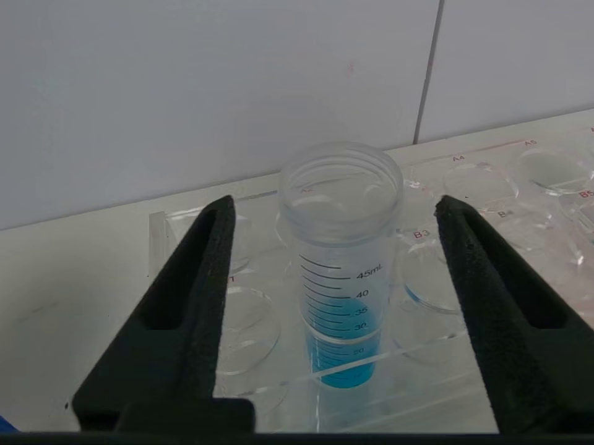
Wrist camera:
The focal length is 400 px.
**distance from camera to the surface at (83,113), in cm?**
Roughly 22.4cm.

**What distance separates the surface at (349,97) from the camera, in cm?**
The camera is 26.1cm from the surface at (349,97).

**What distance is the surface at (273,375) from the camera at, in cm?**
It's about 19.8cm away.

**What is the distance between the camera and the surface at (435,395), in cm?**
Close to 19.0cm.

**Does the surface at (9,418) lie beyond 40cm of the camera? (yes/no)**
No.

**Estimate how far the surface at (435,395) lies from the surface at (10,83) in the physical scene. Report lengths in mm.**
It's about 263mm.

